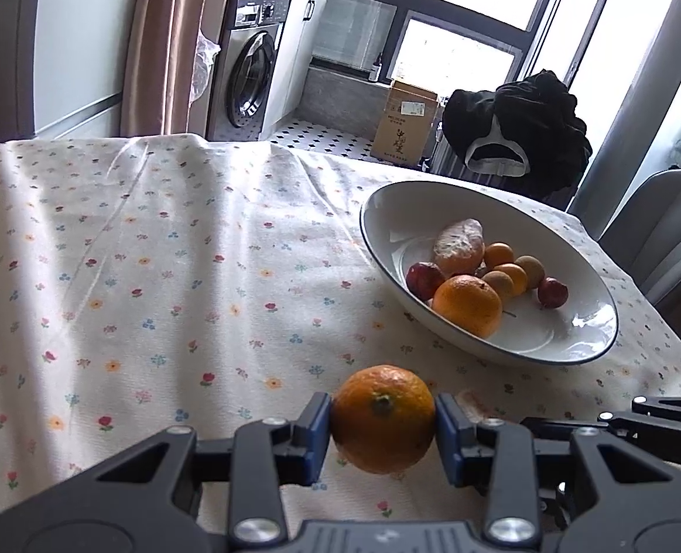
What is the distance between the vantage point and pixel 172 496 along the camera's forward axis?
67 mm

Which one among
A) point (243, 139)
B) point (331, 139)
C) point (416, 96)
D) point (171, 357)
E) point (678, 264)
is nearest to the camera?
point (171, 357)

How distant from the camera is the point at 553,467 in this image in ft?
0.27

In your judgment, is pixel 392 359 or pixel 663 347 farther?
pixel 663 347

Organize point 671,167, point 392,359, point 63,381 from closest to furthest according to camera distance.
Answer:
point 63,381, point 392,359, point 671,167

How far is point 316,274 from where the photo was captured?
289 mm

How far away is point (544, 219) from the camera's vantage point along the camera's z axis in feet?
1.56

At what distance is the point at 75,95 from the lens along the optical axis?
76.9 centimetres

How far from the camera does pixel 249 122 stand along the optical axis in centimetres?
187.3

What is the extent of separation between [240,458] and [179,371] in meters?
0.13

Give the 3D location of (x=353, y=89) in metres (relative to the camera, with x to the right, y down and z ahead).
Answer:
(0.060, -1.160, 2.529)

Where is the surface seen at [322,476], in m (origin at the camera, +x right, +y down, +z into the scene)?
(-0.009, 0.087, 0.177)

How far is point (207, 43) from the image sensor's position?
1.17 meters

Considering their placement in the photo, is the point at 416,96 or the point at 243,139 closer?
the point at 243,139

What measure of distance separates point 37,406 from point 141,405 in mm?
52

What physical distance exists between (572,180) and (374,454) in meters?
1.18

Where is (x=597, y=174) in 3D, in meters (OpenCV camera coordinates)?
(0.770, -0.324, 1.129)

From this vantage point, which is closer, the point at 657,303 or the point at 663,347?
the point at 663,347

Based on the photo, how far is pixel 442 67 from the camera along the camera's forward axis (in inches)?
98.24

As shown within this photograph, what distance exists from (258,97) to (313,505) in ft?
6.36

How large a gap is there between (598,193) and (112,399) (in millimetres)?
1351

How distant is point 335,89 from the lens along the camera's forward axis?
2.57 meters

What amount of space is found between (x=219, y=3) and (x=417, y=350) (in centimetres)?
143.5
